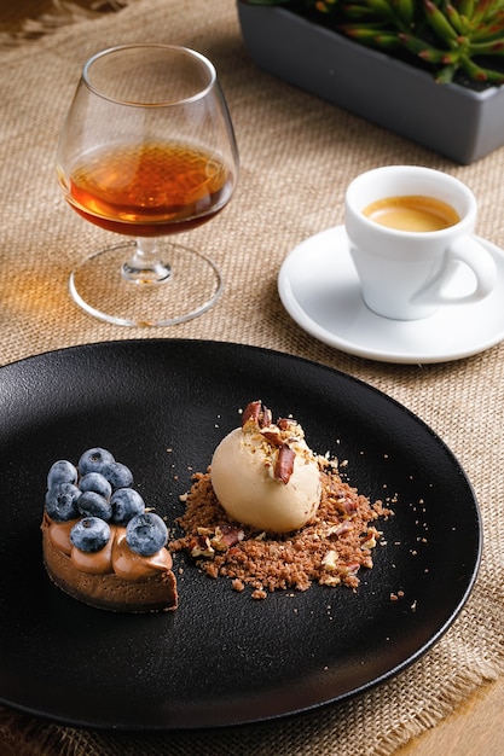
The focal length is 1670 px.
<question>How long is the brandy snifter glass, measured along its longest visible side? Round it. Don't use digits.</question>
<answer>Fourteen centimetres</answer>
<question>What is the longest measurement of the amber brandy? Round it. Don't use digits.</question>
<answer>Eight centimetres</answer>
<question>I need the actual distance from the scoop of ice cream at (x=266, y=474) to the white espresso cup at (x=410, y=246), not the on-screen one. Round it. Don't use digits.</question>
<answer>Sixteen centimetres</answer>
